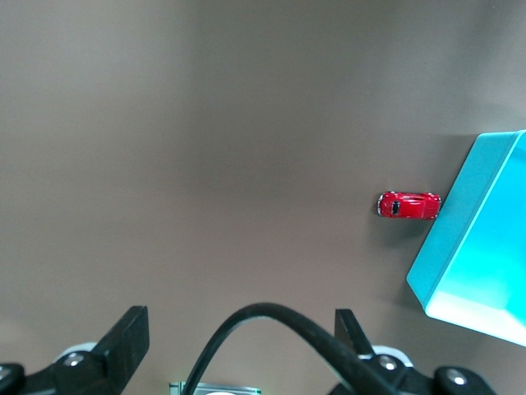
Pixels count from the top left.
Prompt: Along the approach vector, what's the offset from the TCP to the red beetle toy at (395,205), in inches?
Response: 14.7

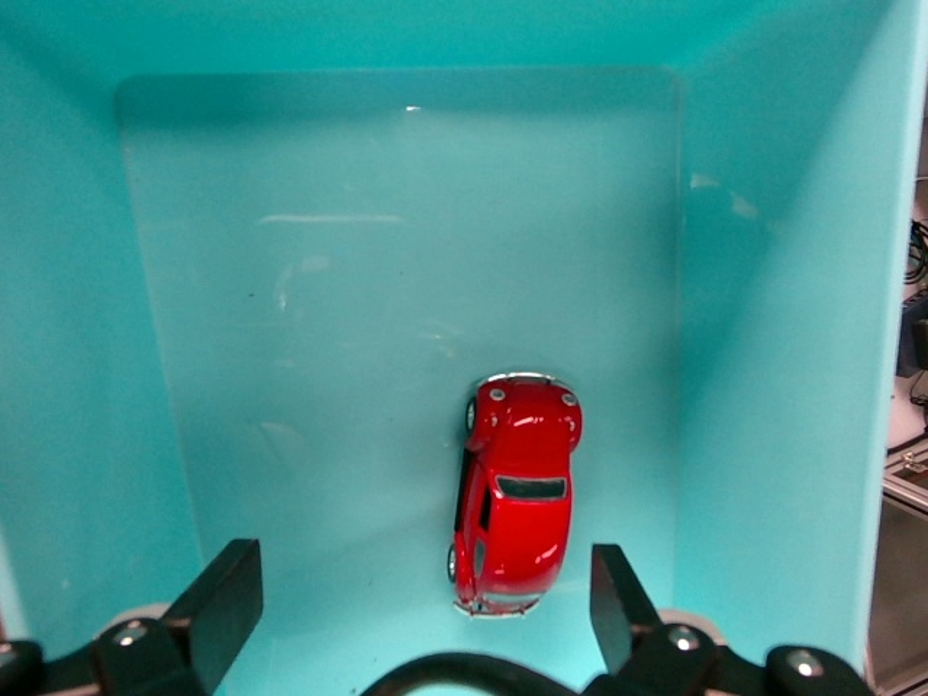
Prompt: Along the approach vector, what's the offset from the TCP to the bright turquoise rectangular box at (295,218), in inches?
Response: 2.4

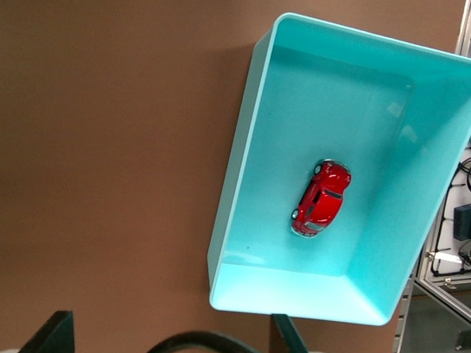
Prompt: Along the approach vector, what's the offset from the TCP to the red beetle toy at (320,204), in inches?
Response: 10.9

